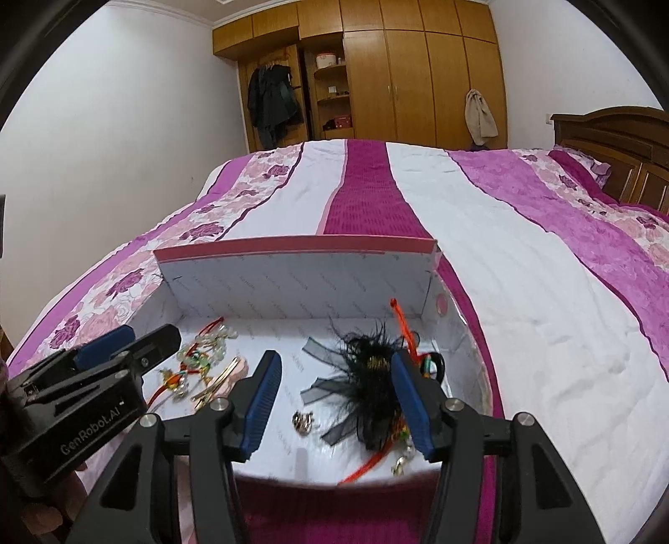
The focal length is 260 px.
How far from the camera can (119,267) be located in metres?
0.417

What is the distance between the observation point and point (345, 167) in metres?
0.923

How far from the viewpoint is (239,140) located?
8.374 feet

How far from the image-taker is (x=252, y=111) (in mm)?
2373

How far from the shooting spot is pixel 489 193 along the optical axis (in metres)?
0.630

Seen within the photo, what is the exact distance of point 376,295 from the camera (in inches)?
8.90

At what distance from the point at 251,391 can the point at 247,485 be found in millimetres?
92

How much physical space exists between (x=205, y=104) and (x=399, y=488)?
9.557 ft

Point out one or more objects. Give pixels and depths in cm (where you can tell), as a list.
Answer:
- wooden wardrobe [397, 84]: 176.0 cm
- pink hair clip [222, 383]: 17.6 cm
- black feather hairpiece [364, 377]: 14.4 cm
- wooden headboard [619, 142]

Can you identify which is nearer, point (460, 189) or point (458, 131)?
point (460, 189)

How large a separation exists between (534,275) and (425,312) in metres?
0.185

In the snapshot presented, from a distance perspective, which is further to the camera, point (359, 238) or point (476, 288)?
point (476, 288)

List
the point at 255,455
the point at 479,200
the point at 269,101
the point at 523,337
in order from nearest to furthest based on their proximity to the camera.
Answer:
the point at 255,455
the point at 523,337
the point at 479,200
the point at 269,101

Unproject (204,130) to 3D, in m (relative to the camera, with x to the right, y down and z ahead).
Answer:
(-1.279, -1.561, 1.915)

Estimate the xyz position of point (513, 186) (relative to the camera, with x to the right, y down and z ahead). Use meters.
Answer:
(0.642, -0.371, 0.701)

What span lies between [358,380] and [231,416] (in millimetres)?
90

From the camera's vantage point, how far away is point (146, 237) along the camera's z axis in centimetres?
57.8

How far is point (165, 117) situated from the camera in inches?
54.83
